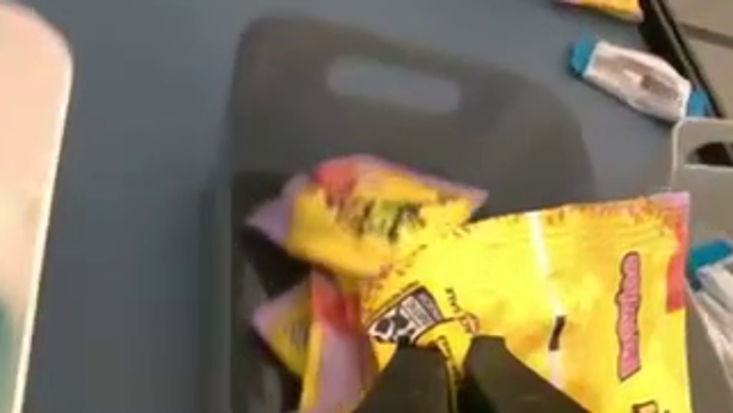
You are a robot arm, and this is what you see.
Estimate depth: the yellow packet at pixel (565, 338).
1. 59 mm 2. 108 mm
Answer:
2. 108 mm
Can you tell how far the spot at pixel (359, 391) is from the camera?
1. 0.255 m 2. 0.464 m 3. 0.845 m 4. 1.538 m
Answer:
1. 0.255 m
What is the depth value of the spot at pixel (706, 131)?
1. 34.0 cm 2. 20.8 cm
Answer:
1. 34.0 cm
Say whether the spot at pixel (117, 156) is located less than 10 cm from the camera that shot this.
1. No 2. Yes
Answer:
1. No
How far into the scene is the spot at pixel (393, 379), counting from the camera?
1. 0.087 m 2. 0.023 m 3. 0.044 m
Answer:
1. 0.087 m
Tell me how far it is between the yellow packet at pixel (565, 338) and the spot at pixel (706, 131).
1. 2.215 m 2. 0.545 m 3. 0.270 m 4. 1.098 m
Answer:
3. 0.270 m
